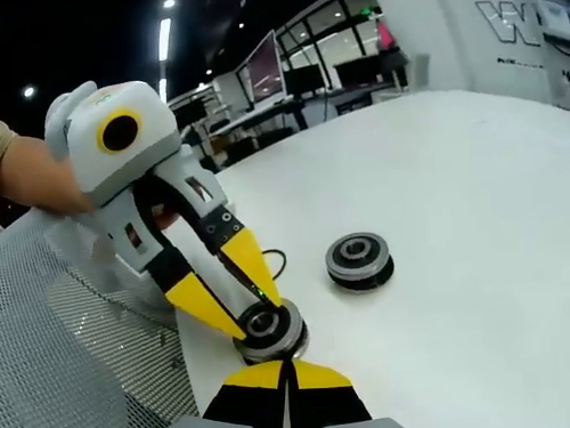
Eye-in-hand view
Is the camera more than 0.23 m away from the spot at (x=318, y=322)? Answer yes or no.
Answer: no
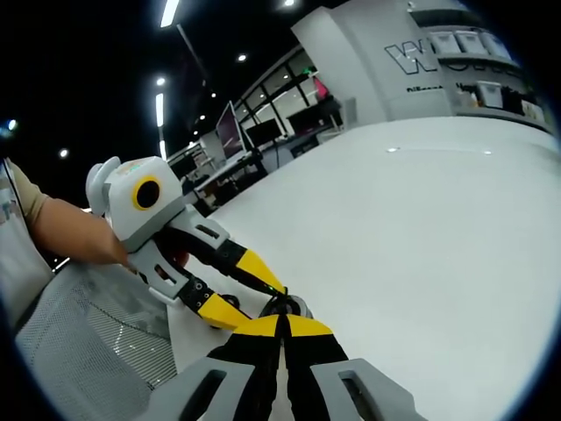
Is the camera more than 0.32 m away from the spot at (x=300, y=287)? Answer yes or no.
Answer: no
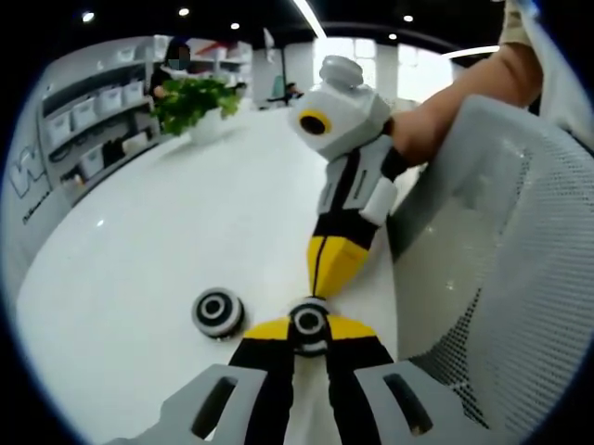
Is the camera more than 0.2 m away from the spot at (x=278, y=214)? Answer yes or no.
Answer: yes
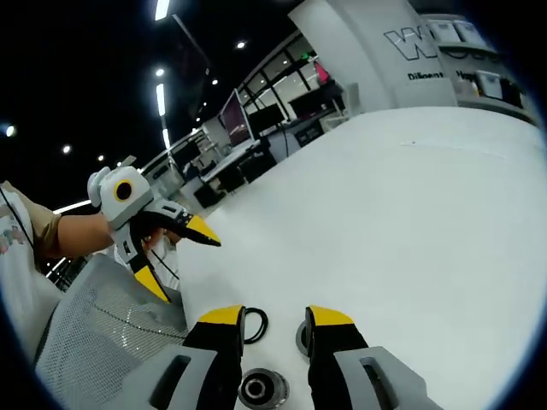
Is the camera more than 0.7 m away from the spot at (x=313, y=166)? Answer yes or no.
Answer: no
